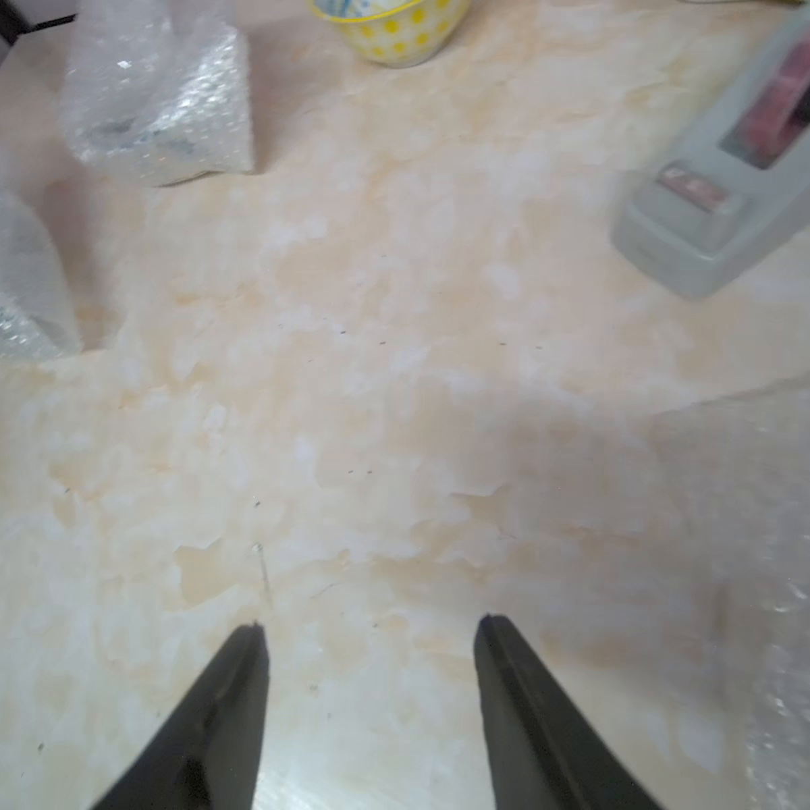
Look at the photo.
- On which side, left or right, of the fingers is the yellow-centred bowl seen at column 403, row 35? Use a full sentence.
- To bring the tool in line with the yellow-centred bowl seen at column 403, row 35, nudge it right.
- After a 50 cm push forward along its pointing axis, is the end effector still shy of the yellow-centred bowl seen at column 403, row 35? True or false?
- False
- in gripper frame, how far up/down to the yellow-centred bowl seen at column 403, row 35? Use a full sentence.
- The up/down move of the end effector in its own frame that lines it up with the yellow-centred bowl seen at column 403, row 35 is 15.0 cm up.
